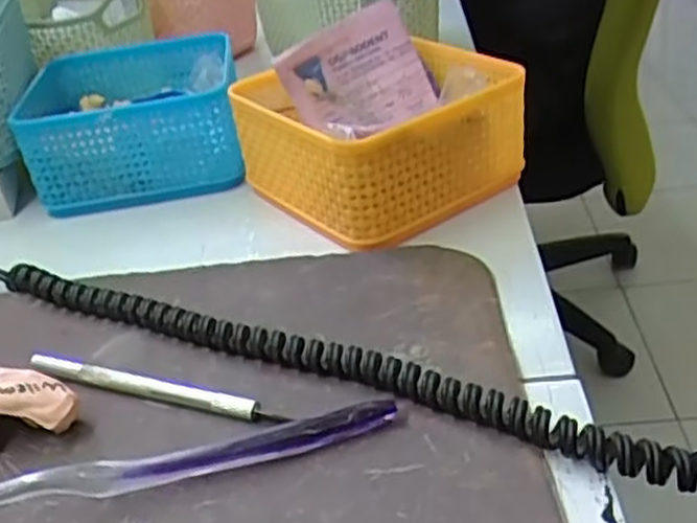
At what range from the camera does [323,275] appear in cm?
39.9

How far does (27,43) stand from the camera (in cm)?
56.9

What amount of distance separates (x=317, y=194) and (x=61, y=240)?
157 mm

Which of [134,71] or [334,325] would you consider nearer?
[334,325]

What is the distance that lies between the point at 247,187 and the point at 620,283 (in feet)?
4.672

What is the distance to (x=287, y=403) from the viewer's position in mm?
321

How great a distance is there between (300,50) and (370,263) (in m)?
0.143

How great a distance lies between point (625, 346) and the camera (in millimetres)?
1459

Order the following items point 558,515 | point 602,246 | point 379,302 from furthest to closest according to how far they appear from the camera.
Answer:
1. point 602,246
2. point 379,302
3. point 558,515

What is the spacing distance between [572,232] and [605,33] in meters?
0.572

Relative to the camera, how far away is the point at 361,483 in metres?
0.278

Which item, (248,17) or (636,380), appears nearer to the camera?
(248,17)

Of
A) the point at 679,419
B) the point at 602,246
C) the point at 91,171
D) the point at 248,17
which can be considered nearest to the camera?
the point at 91,171

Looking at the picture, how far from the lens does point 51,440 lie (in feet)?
1.045

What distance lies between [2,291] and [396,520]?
0.264 m

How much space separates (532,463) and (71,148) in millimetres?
326

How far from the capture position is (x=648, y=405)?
4.608ft

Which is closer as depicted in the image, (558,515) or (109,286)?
(558,515)

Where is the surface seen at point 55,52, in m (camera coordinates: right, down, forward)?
(-0.213, -0.152, 0.585)

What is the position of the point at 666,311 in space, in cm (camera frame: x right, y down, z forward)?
(63.7, 10.0, 157.4)

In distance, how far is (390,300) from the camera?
0.369 meters

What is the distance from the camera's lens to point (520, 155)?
1.487ft

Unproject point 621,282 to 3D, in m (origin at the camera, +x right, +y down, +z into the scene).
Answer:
(0.604, 0.047, 1.740)
